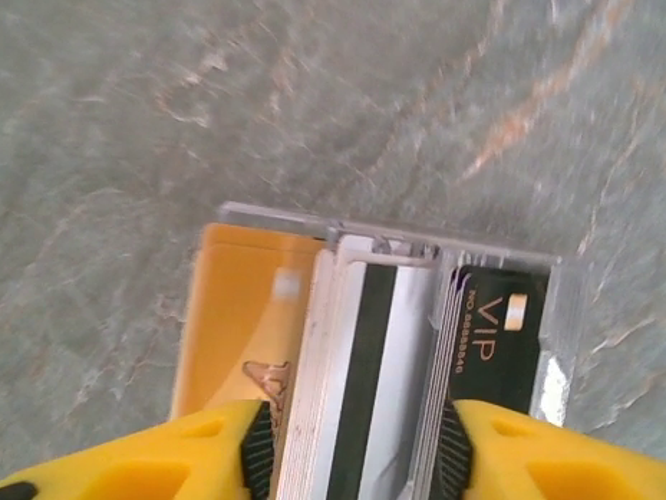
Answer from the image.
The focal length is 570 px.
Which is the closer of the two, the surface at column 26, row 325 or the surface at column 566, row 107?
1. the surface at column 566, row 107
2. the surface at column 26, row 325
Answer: 1
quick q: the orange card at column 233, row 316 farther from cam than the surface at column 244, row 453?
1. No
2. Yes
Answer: 2
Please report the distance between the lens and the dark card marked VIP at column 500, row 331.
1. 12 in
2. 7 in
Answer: 2
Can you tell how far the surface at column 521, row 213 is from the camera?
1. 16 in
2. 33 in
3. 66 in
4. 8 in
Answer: 4
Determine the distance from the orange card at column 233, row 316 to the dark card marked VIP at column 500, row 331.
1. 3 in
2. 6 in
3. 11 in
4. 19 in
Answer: 1
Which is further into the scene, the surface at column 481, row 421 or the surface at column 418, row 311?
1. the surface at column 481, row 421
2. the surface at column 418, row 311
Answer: 2
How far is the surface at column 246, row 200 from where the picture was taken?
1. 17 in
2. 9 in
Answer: 2
